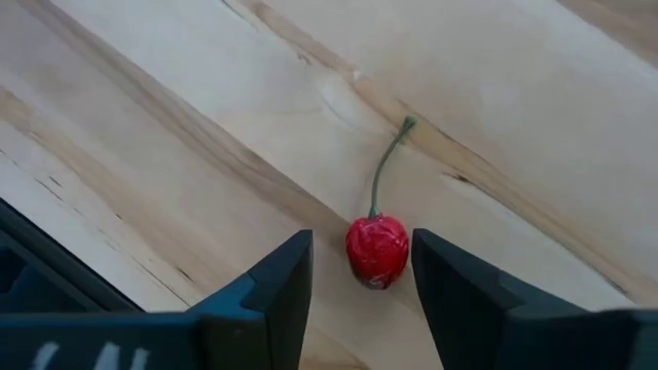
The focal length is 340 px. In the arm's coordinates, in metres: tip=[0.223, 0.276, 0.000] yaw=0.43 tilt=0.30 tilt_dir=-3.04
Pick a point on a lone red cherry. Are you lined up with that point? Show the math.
Lone red cherry: at (377, 252)
Where the gripper would land: (365, 244)
Gap right in the picture ≈ 0.005 m
Gap up in the picture ≈ -0.001 m
Picture right, in the arm's axes = (cos(yaw), sin(yaw)) = (cos(0.43), sin(0.43)) = (0.909, 0.417)
Picture up, in the arm's axes = (-sin(yaw), cos(yaw)) = (-0.417, 0.909)
Move = gap right × picture right + gap up × picture up = 0.005 × (0.909, 0.417) + (-0.001) × (-0.417, 0.909) = (0.005, 0.001) m
New position = tip + move = (0.223, 0.276) + (0.005, 0.001) = (0.228, 0.277) m
Length of the move = √(0.005² + 0.001²) = 0.005 m
Lined up (within 0.02 m)? 0.005 < 0.02, so yes
